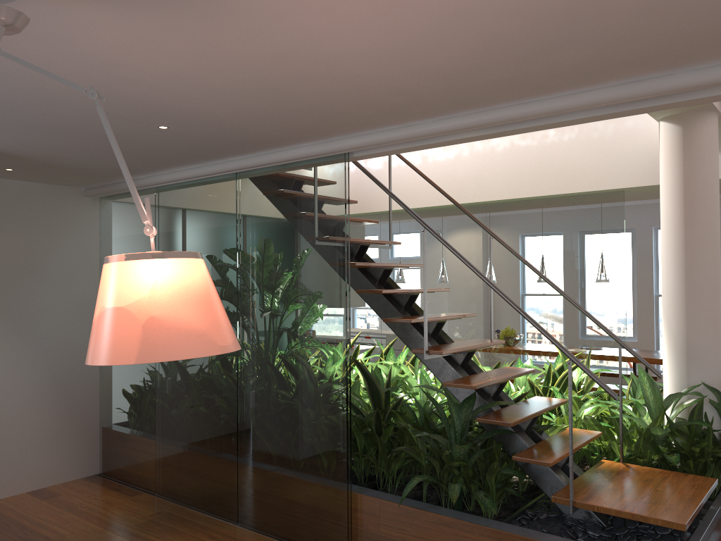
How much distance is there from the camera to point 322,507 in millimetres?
3569

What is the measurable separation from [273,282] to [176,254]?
242cm

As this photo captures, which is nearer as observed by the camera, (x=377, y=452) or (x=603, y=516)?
(x=603, y=516)

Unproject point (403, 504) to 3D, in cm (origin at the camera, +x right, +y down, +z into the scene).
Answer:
(23, 125, 335)

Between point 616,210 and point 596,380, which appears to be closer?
point 596,380

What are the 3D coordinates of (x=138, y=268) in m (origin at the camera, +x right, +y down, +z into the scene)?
(-0.49, -0.01, 1.38)

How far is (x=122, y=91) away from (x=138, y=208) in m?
1.28

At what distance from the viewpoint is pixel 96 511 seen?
14.1 ft

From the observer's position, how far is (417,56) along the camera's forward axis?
85.5 inches

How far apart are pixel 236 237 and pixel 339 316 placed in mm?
999

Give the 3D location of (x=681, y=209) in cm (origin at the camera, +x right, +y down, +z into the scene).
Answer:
(194, -37, 379)

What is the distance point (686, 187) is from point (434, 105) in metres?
1.93

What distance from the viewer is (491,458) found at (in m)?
3.42

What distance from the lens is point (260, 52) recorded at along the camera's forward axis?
213cm

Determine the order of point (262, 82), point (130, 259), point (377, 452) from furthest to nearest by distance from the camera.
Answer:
point (377, 452)
point (262, 82)
point (130, 259)

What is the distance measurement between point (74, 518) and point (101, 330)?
3476 mm

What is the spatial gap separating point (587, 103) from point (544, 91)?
18 centimetres

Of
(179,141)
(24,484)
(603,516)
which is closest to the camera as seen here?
(603,516)

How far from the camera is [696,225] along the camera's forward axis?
12.3 feet

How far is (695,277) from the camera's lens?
3742 millimetres

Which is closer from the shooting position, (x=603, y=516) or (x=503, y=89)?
(x=503, y=89)

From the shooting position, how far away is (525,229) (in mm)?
5435

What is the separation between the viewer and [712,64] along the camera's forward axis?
2.28 m
